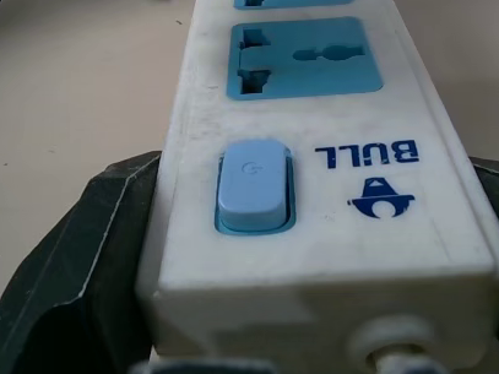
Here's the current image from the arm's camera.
Question: Range to the blue switch? Round it.
Answer: 3 in

